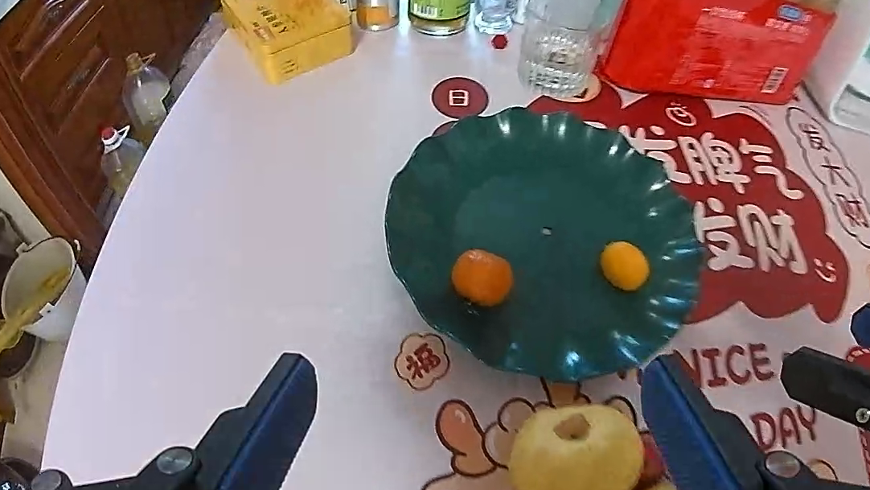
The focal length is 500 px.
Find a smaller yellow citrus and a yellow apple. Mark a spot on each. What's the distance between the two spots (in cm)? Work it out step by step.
Smaller yellow citrus: at (625, 265), depth ~ 33.8 cm
Yellow apple: at (576, 458), depth ~ 22.8 cm
Offset in the image plane ~ 10.6 cm
Depth offset = 33.8 - 22.8 = 11.0 cm
Straight-line distance = sqrt(offset in the image plane**2 + depth offset**2) = sqrt(10.6**2 + 11.0**2) = 15.3 cm
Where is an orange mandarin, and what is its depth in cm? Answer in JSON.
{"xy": [482, 276], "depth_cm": 31.4}
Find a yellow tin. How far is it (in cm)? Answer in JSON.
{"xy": [287, 23], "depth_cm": 45.6}
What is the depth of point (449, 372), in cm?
31.4
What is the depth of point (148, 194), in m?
0.376
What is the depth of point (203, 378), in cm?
29.1
